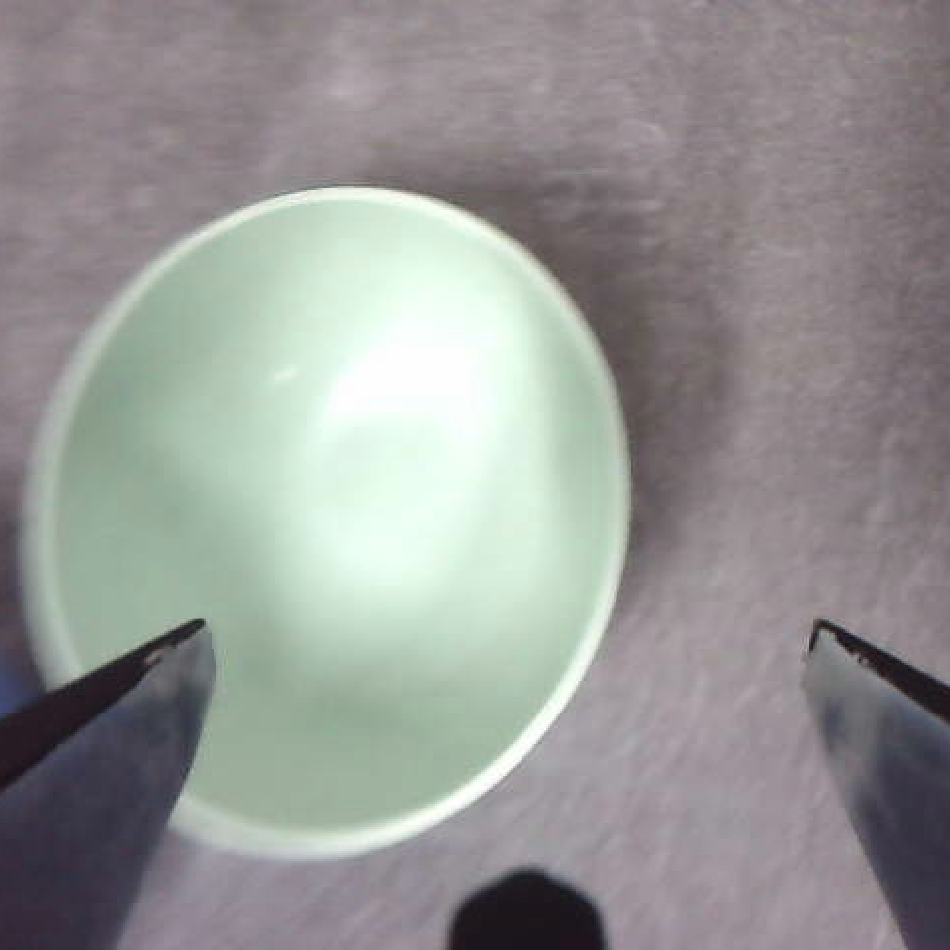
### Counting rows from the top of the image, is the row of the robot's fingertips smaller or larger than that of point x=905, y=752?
Smaller.

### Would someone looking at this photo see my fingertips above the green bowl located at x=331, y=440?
No.

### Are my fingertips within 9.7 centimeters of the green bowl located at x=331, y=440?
No.

